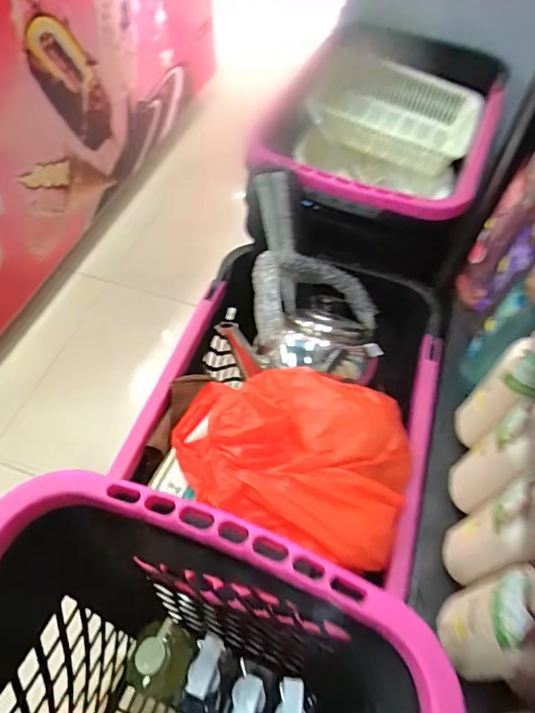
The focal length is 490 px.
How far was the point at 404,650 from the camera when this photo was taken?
1.133 feet

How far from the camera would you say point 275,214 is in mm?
782

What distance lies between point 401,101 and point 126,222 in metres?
0.953

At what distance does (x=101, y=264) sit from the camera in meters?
1.552

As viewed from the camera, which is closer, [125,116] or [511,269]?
[511,269]

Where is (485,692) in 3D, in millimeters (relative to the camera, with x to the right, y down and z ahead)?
(210, 324, 469)

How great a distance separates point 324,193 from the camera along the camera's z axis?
76.1 cm

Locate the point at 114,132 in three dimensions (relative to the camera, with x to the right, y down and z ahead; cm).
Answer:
(-44.5, -65.2, 141.7)

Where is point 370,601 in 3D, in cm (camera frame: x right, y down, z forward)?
(7.6, 18.1, 35.9)

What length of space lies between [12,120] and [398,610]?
1.204 meters

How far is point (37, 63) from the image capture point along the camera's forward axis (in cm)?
108.2

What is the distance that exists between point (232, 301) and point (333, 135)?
367 millimetres

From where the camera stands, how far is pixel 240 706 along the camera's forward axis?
50.1 cm

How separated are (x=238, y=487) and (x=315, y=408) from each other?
148 mm

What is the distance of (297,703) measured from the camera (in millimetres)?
505

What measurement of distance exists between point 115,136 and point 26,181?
0.368 m

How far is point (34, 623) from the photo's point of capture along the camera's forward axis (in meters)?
0.480

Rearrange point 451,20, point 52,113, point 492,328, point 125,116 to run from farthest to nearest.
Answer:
point 125,116 > point 52,113 > point 451,20 > point 492,328

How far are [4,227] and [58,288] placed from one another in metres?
0.331

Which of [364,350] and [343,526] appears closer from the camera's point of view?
[343,526]

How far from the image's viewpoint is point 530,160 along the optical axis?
588mm

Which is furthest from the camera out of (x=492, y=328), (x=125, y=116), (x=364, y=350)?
(x=125, y=116)

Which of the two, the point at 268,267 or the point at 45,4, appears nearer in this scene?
the point at 268,267
